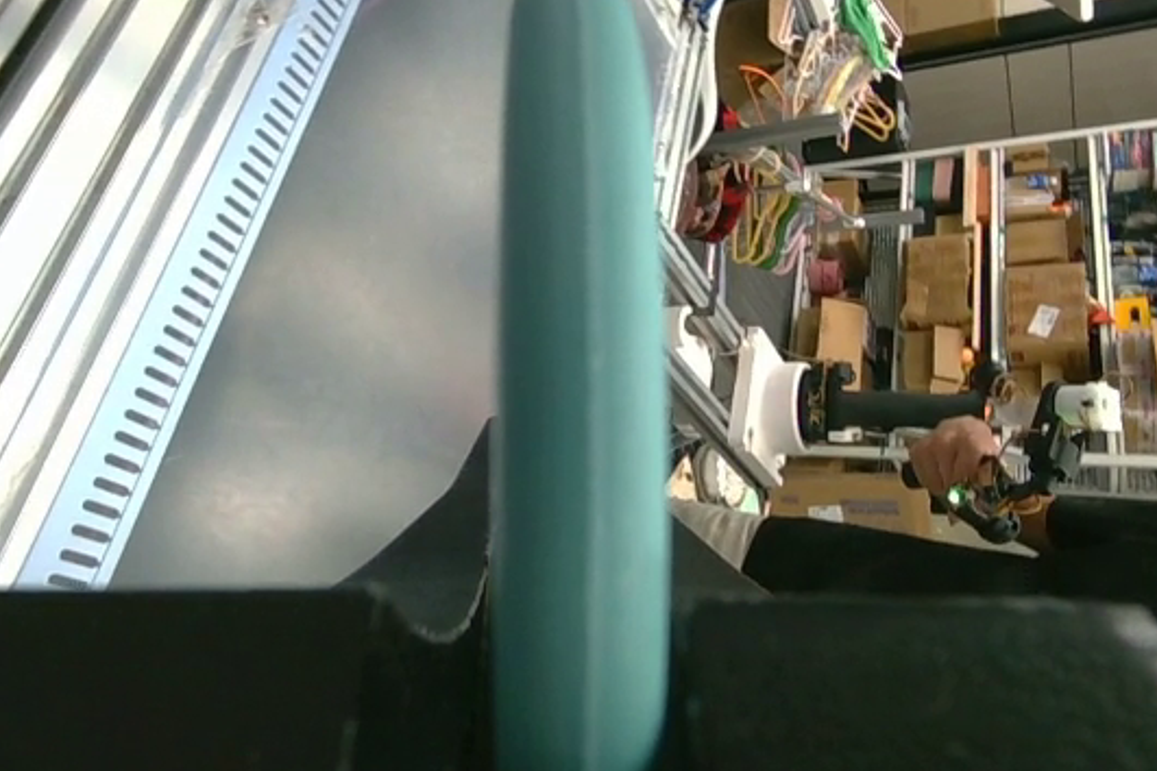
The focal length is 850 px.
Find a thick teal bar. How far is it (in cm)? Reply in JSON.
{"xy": [578, 584], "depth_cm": 5.6}
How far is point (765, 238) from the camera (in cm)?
267.0
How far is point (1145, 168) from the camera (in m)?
3.716
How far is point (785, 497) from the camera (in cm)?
372.1
